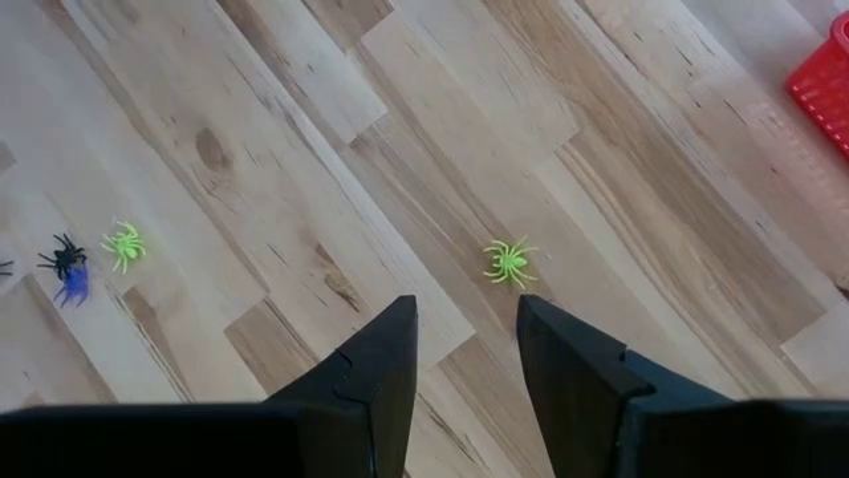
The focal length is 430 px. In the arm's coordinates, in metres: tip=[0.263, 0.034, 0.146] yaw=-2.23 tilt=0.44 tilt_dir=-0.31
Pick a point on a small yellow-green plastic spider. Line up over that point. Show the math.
Small yellow-green plastic spider: pixel (125, 244)
Where the gripper would land: (488, 284)
Error right in the picture ~ -0.244 m
Error up in the picture ~ 0.023 m
Picture right, in the arm's axes = (cos(yaw), sin(yaw)) = (cos(-2.23), sin(-2.23)) = (-0.612, -0.790)
Picture up, in the arm's axes = (-sin(yaw), cos(yaw)) = (0.790, -0.612)
Move = error right * picture right + error up * picture up = -0.244 * (-0.612, -0.790) + 0.023 * (0.790, -0.612) = (0.167, 0.179) m
New position = tip + move = (0.263, 0.034) + (0.167, 0.179) = (0.430, 0.213) m
Length of the move = sqrt(0.167**2 + 0.179**2) = 0.245 m
Already lined up (within 0.02 m)? 0.245 >= 0.02, so no
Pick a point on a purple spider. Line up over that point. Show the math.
Purple spider: pixel (74, 286)
Where the gripper would land: (488, 284)
Error right in the picture ~ -0.283 m
Error up in the picture ~ -0.005 m
Picture right, in the arm's axes = (cos(yaw), sin(yaw)) = (cos(-2.23), sin(-2.23)) = (-0.612, -0.790)
Picture up, in the arm's axes = (-sin(yaw), cos(yaw)) = (0.790, -0.612)
Move = error right * picture right + error up * picture up = -0.283 * (-0.612, -0.790) + (-0.005) * (0.790, -0.612) = (0.169, 0.227) m
New position = tip + move = (0.263, 0.034) + (0.169, 0.227) = (0.432, 0.261) m
Length of the move = sqrt(0.169**2 + 0.227**2) = 0.283 m
Already lined up (within 0.02 m)? 0.283 >= 0.02, so no
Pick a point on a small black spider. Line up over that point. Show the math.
Small black spider: pixel (69, 254)
Where the gripper would land: (488, 284)
Error right in the picture ~ -0.289 m
Error up in the picture ~ 0.017 m
Picture right, in the arm's axes = (cos(yaw), sin(yaw)) = (cos(-2.23), sin(-2.23)) = (-0.612, -0.790)
Picture up, in the arm's axes = (-sin(yaw), cos(yaw)) = (0.790, -0.612)
Move = error right * picture right + error up * picture up = -0.289 * (-0.612, -0.790) + 0.017 * (0.790, -0.612) = (0.190, 0.218) m
New position = tip + move = (0.263, 0.034) + (0.190, 0.218) = (0.453, 0.252) m
Length of the move = sqrt(0.190**2 + 0.218**2) = 0.289 m
Already lined up (within 0.02 m)? 0.289 >= 0.02, so no
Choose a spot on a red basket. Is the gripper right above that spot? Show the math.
Red basket: pixel (817, 81)
Where the gripper would land: (488, 284)
Error right in the picture ~ 0.177 m
Error up in the picture ~ 0.112 m
Picture right, in the arm's axes = (cos(yaw), sin(yaw)) = (cos(-2.23), sin(-2.23)) = (-0.612, -0.790)
Picture up, in the arm's axes = (-sin(yaw), cos(yaw)) = (0.790, -0.612)
Move = error right * picture right + error up * picture up = 0.177 * (-0.612, -0.790) + 0.112 * (0.790, -0.612) = (-0.020, -0.208) m
New position = tip + move = (0.263, 0.034) + (-0.020, -0.208) = (0.243, -0.174) m
Length of the move = sqrt((-0.020)**2 + (-0.208)**2) = 0.209 m
Lined up (within 0.02 m)? 0.209 >= 0.02, so no
